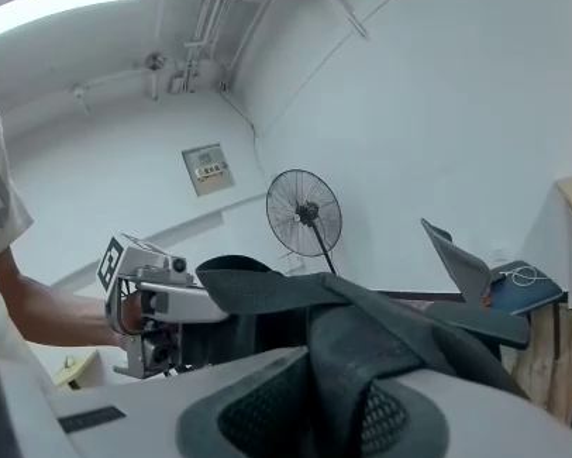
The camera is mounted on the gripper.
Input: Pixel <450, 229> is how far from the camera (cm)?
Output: 113.4
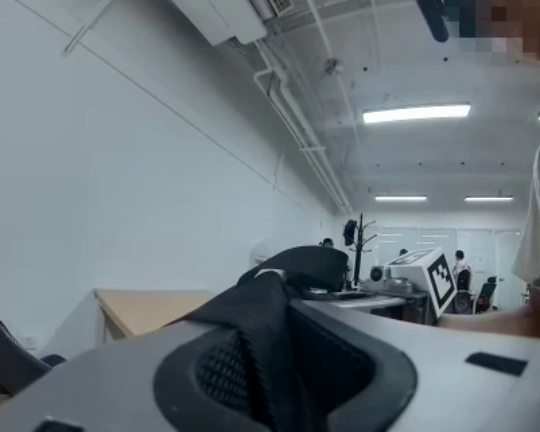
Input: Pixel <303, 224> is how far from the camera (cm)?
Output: 382.4
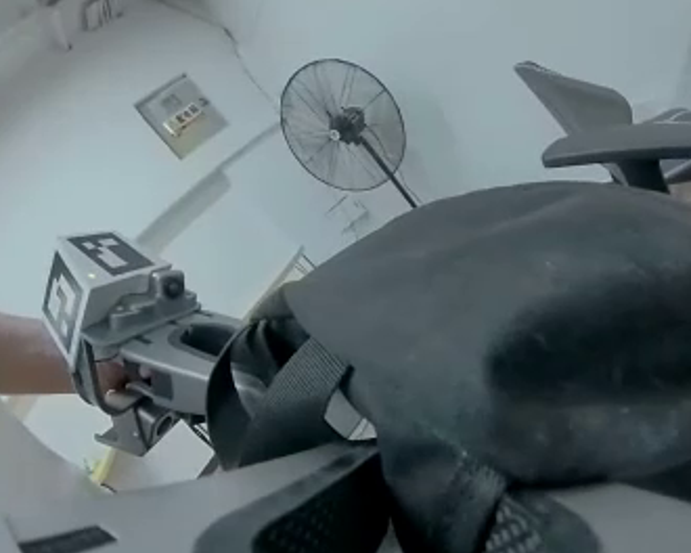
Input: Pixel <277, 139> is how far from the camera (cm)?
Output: 239.8
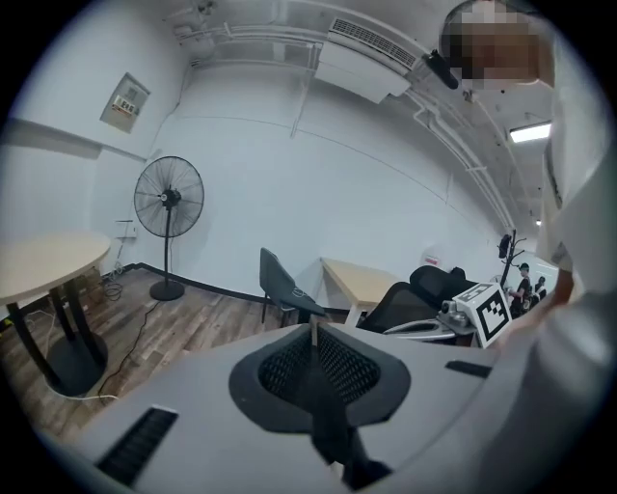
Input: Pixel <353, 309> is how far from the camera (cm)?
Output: 81.7
